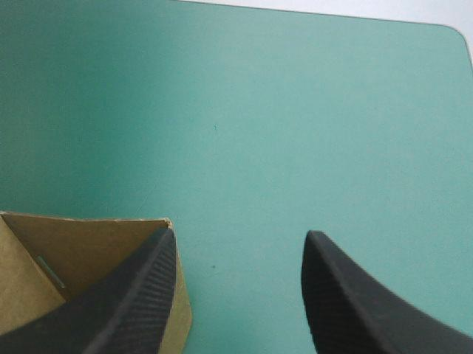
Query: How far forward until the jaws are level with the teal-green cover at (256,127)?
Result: 35.1 cm.
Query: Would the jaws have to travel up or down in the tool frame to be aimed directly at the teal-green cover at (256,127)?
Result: Down.
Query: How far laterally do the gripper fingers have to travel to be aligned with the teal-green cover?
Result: 2.5 cm right.
